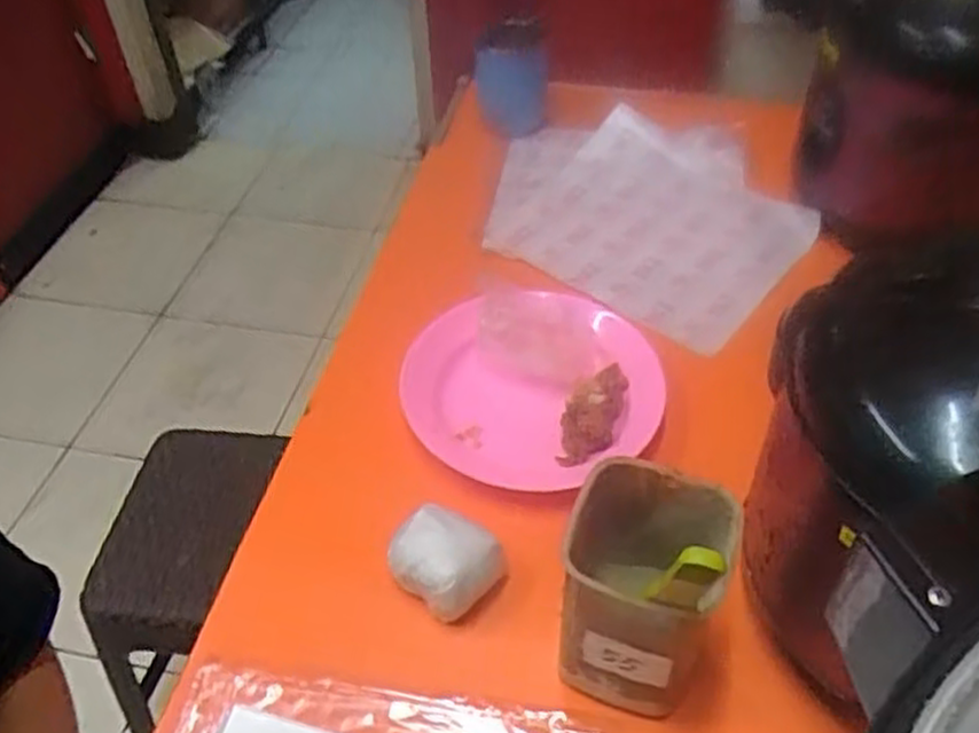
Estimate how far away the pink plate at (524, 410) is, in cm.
76.5
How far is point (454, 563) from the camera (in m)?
0.604
